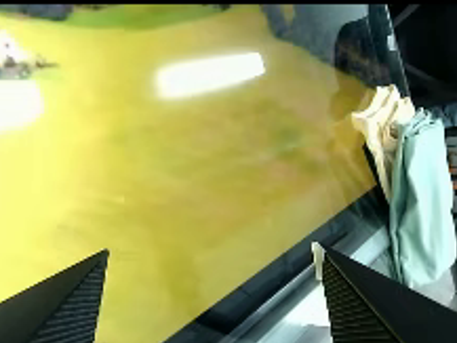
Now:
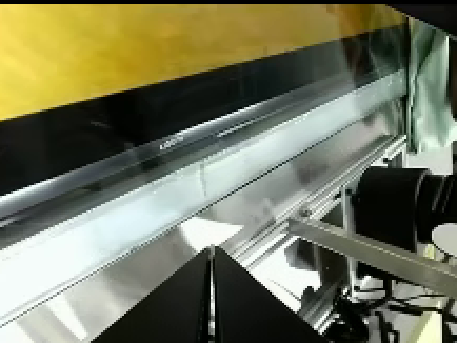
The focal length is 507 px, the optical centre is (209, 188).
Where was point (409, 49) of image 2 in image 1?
[386, 207]
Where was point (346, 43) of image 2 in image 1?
[327, 226]
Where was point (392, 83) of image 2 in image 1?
[375, 241]
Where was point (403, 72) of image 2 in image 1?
[384, 228]
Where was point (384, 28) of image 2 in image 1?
[360, 197]
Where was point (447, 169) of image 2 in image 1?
[447, 289]
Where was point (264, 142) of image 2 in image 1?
[265, 339]
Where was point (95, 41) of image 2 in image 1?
[136, 318]
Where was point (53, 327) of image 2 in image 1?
out of view
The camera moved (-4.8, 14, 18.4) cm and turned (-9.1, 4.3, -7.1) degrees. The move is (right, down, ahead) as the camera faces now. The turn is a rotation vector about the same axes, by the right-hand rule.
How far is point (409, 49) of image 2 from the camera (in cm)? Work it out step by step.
Same point in image 1: (386, 207)
Lens distortion: small
Without the rotation = (386, 207) rotated by (9.1, -4.3, 7.1) degrees = (346, 146)
Parallax in y = 146 − 49 = 97 px
Pixels from centre = 146 − 188 = -42 px
Depth = (focal length × move down − pixels from centre × move ahead) / parallax = (507 × 14 − (-42) × 18.4) / 97 = (7098 − (-772.8)) / 97 = 7870.8 / 97 = 81.1 cm
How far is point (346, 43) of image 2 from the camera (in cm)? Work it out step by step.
Same point in image 1: (327, 226)
Lens distortion: small
Without the rotation = (327, 226) rotated by (9.1, -4.3, 7.1) degrees = (287, 157)
Parallax in y = 157 − 43 = 114 px
Pixels from centre = 157 − 188 = -31 px
Depth = (focal length × move down − pixels from centre × move ahead) / parallax = (507 × 14 − (-31) × 18.4) / 114 = (7098 − (-570.4)) / 114 = 7668.4 / 114 = 67.3 cm
